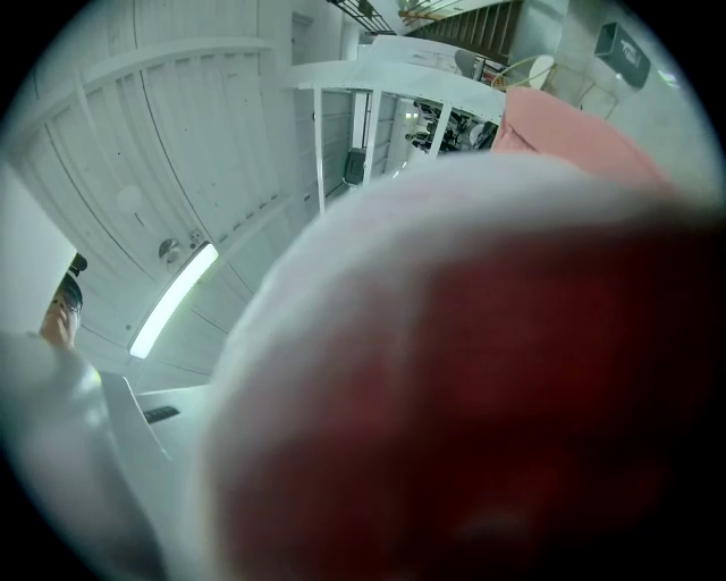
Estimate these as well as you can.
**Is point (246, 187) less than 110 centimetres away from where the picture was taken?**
No

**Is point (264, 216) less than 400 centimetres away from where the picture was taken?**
Yes

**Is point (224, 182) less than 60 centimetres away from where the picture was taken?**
No

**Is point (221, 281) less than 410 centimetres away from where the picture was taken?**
Yes

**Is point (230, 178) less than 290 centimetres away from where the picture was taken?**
Yes

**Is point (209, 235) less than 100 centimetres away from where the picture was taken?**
No

